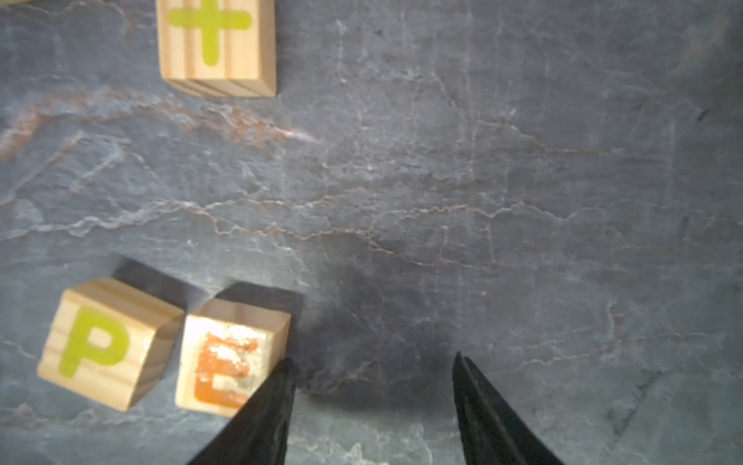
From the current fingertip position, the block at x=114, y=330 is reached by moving 8.1 centimetres left, 2.5 centimetres up and 0.4 centimetres back.
